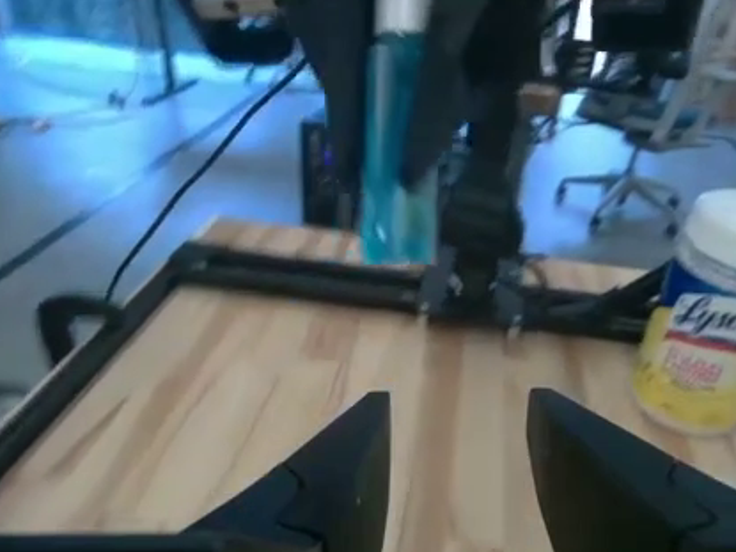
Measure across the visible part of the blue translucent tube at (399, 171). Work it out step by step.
Physical size ≈ 6.5 cm
Edges: (399, 34), (399, 261)
Apparent size = 261 - 34 = 227 px
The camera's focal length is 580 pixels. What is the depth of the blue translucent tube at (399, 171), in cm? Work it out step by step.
Distance from the camera = focal length × physical size / apparent size = 580 × 6.5 / 227 = 16.6 cm
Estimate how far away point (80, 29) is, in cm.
476.1
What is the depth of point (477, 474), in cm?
49.4
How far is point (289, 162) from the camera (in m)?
3.510
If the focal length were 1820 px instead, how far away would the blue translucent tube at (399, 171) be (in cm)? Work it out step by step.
Distance from the camera = focal length × physical size / apparent size = 1820 × 6.5 / 227 = 52.1 cm
